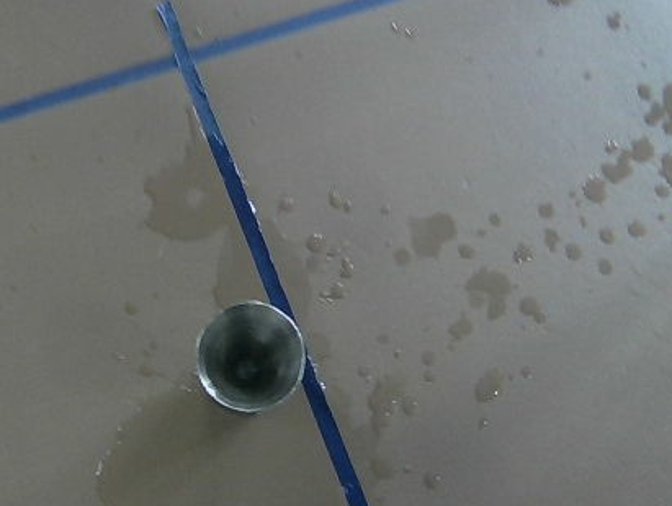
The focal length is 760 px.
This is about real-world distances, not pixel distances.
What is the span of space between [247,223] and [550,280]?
0.193 m

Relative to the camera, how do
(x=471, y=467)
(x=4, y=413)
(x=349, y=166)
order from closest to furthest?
(x=4, y=413) < (x=471, y=467) < (x=349, y=166)

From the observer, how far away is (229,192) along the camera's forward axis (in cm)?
46.6

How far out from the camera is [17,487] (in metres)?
0.407

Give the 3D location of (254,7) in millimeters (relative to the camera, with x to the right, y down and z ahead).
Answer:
(-54, -160, 498)

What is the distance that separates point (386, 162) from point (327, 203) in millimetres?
48

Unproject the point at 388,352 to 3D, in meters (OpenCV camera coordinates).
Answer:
(0.031, 0.060, 0.457)

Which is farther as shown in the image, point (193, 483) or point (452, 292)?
point (452, 292)

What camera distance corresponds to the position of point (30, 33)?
0.470 m

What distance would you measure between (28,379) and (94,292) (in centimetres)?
6.0

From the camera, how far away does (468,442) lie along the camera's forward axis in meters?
0.451

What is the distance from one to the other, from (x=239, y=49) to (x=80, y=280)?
0.178 metres

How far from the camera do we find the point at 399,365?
456mm

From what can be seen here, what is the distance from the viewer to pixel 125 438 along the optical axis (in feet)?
1.383

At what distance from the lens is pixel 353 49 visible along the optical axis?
50.2 cm

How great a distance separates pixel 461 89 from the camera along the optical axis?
50.7cm

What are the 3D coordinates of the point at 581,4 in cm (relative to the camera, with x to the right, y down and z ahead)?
(16.9, -17.2, 53.6)

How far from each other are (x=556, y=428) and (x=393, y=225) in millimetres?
157

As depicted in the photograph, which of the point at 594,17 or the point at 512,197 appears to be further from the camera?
the point at 594,17

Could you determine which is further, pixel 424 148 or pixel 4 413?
pixel 424 148

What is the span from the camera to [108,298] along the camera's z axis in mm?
438

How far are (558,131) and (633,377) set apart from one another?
0.539 ft

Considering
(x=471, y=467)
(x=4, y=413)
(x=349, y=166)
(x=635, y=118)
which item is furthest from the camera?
(x=635, y=118)
